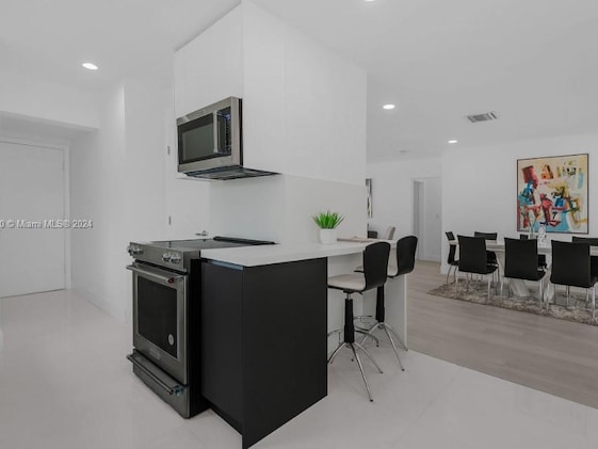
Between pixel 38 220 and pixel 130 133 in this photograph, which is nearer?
pixel 130 133

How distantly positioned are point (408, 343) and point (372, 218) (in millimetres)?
6090

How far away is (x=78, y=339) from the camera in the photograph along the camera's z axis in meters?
3.02

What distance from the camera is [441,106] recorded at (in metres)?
4.26

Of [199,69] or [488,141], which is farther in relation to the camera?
[488,141]

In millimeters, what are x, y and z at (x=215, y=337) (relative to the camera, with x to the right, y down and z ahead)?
(-451, 612, 1781)

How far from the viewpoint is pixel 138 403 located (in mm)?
2006

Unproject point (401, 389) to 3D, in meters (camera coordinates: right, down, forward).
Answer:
(0.68, 1.10, 2.19)

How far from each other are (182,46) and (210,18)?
1.66 ft

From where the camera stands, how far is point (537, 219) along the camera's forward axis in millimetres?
5895

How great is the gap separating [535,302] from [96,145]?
244 inches

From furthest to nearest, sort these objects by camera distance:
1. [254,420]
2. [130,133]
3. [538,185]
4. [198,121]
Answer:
[538,185], [130,133], [198,121], [254,420]

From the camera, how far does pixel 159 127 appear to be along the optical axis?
3.83 metres

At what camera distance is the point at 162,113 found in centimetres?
385

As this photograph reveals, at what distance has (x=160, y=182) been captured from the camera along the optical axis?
12.7 feet

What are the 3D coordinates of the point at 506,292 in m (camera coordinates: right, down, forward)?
(3.24, 1.06, 5.14)

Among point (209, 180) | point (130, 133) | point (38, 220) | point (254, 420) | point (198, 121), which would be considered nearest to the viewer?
point (254, 420)

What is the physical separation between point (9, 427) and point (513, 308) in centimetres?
501

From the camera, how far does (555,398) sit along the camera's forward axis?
214 cm

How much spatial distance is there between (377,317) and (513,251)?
2.79 metres

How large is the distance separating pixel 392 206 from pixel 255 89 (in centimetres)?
690

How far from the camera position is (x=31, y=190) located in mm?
4642
